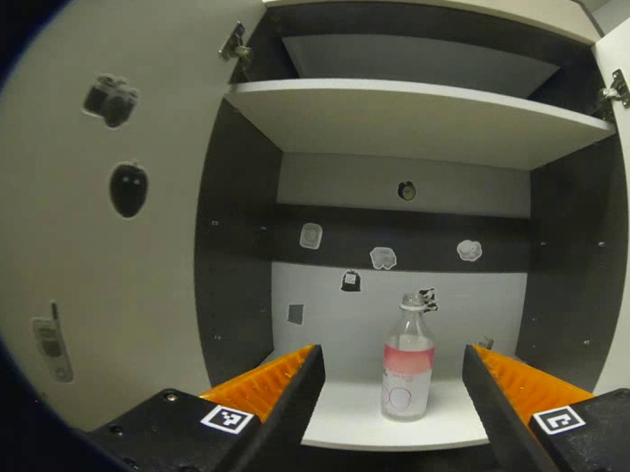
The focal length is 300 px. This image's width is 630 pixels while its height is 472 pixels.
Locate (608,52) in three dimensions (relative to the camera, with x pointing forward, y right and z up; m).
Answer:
(0.140, 0.343, 0.272)

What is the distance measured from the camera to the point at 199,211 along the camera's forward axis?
11.31 inches

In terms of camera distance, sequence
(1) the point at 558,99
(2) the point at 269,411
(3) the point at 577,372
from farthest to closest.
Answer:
(1) the point at 558,99, (3) the point at 577,372, (2) the point at 269,411

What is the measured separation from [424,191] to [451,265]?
0.516 ft

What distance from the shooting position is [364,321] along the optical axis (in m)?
0.486

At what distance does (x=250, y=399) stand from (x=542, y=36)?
0.507 m

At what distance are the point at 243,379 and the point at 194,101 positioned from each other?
9.91 inches

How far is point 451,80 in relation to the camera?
42.1cm

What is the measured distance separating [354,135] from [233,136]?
0.584ft

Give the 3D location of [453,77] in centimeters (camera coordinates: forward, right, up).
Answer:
(40.7, 23.0, 33.2)

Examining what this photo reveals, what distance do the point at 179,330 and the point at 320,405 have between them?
0.232 metres

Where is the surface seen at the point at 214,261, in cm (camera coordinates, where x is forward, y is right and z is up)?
(32.8, -12.1, -3.5)

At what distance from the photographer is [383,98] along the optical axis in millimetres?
276

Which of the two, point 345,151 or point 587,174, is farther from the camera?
point 345,151

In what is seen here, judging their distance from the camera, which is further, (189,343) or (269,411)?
(189,343)

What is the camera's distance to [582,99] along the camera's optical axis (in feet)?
0.761

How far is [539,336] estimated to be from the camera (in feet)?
1.144

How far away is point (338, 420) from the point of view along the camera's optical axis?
0.302 metres

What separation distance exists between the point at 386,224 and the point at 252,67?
1.163 ft

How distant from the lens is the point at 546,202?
37.1cm

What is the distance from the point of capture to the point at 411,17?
0.263 m

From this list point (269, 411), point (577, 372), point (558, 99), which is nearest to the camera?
point (269, 411)

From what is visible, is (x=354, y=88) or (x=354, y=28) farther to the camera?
(x=354, y=28)
